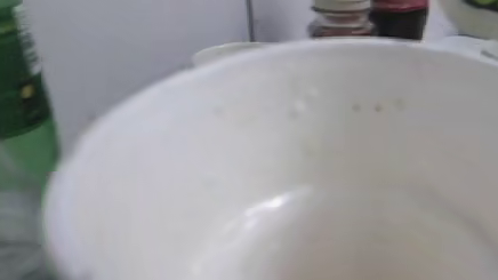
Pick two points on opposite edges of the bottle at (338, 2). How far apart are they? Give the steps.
True size ~ 3.0 cm
Edges: (313, 3), (370, 1)
Size in the image = sqrt((370 - 313)**2 + (3 - 1)**2) = 57 px
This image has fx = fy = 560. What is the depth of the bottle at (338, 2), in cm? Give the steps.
Distance = focal length * true size / size in the image = 560 * 3.0 / 57 = 29.5 cm
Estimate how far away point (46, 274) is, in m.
0.164
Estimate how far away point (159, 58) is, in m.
0.432
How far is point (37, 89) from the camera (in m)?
0.271
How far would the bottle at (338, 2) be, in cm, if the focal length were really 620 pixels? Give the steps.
Distance = focal length * true size / size in the image = 620 * 3.0 / 57 = 32.6 cm
